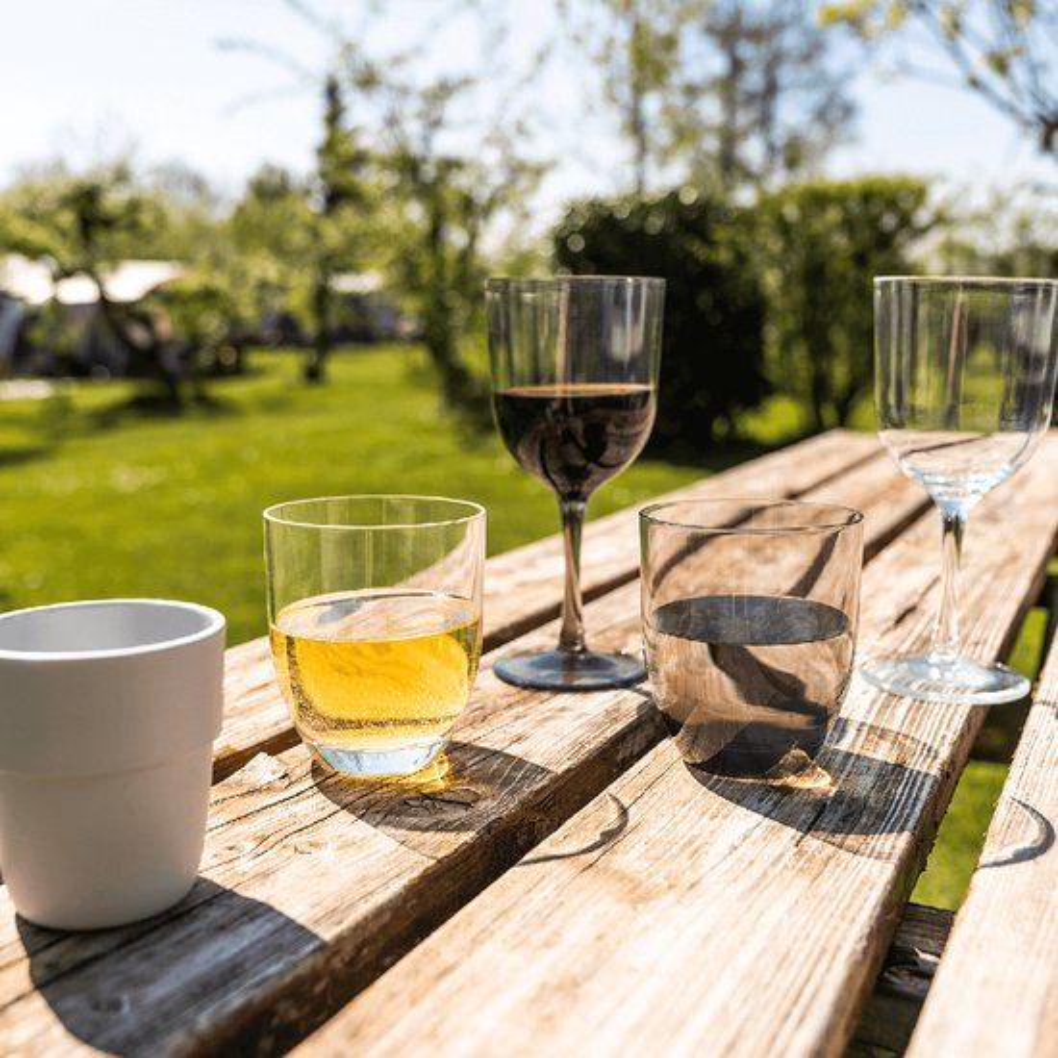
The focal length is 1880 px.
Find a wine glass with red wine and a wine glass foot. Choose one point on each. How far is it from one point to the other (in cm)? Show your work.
Wine glass with red wine: pixel (574, 422), depth ≈ 84.7 cm
Wine glass foot: pixel (945, 680), depth ≈ 83.0 cm
Offset in the image plane ≈ 20.0 cm
Depth offset = 84.7 − 83.0 = 1.7 cm
Straight-line distance = √(offset in the image plane² + depth offset²) = √(20.0² + 1.7²) = 20.1 cm
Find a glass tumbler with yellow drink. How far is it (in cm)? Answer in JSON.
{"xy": [376, 624], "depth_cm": 70.1}
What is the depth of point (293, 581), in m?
0.703
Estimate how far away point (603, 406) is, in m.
0.846
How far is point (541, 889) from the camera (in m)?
0.638
